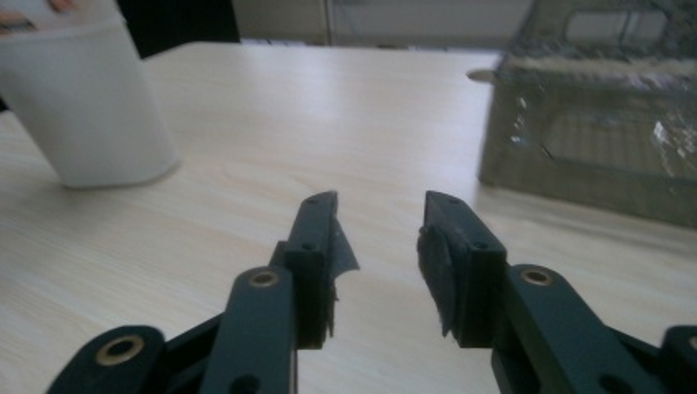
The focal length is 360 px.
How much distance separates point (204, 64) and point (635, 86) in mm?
555

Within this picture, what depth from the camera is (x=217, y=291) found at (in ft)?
0.66

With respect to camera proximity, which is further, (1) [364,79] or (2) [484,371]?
(1) [364,79]

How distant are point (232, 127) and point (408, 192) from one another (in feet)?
0.69

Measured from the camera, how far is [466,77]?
0.42m

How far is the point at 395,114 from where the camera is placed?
35.9 cm

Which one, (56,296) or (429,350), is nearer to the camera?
(429,350)

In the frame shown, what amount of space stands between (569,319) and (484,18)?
1563mm

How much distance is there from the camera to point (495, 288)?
74 mm

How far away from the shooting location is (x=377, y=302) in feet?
0.61

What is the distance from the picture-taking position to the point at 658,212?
0.21 meters

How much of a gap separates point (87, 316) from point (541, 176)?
0.28 m

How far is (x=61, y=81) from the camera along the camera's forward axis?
0.23 m

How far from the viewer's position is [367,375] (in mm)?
157

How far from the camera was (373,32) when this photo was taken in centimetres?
160.1

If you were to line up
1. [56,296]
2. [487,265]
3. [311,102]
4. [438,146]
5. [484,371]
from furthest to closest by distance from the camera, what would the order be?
[311,102] → [438,146] → [56,296] → [484,371] → [487,265]

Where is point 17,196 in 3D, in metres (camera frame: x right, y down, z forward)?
(-0.280, 0.000, 0.301)

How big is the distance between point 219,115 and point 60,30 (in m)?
0.18

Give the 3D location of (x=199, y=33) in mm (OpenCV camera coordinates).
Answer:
(-581, -640, 1393)

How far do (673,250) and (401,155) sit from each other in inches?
7.10

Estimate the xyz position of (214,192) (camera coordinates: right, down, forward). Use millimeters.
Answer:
(-104, -3, 278)

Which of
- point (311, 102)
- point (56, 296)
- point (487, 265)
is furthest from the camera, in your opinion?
point (311, 102)

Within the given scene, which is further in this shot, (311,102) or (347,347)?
(311,102)
